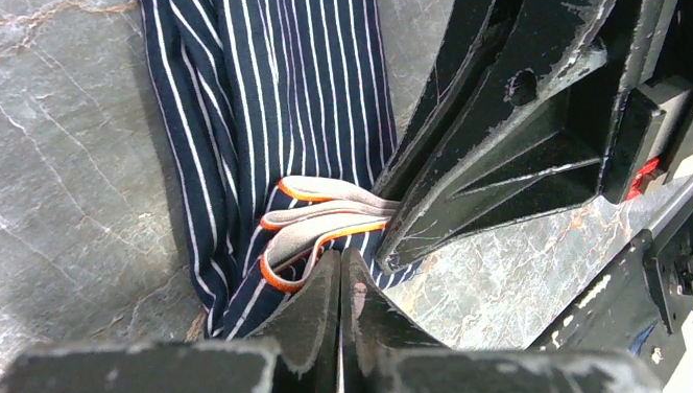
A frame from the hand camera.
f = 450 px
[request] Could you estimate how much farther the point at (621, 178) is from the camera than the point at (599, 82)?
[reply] The point at (621, 178) is farther by 0.9 in.
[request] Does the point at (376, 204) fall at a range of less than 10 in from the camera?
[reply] Yes
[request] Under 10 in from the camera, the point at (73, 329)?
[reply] Yes
